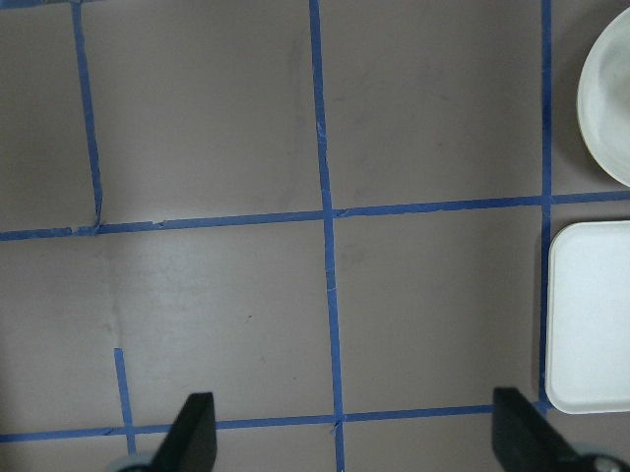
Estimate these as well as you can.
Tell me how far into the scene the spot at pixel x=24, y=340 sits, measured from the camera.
52.2 centimeters
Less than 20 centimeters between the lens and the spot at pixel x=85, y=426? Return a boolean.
false
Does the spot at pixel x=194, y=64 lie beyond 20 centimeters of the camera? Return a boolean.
true
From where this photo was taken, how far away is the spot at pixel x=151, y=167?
49.1 centimeters
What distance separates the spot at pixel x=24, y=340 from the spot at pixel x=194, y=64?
36.7 centimeters
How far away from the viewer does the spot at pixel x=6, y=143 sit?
48.7 centimeters
